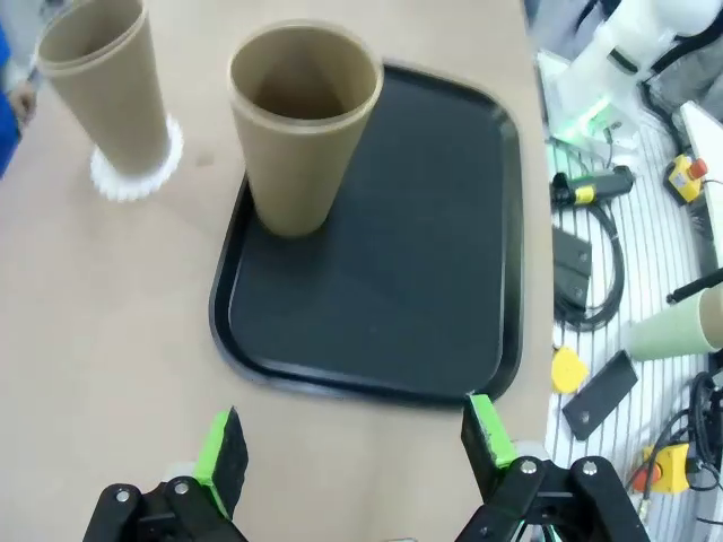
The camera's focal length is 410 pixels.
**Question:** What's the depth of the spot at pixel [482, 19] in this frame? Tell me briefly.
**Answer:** Close to 49.0 cm.

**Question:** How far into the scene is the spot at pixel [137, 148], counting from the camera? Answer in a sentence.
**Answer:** The camera is 29.1 cm from the spot at pixel [137, 148].

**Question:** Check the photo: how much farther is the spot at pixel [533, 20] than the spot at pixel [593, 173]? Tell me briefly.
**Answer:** 100.8 cm farther.

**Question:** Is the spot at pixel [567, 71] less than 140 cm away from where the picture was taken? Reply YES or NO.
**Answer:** YES

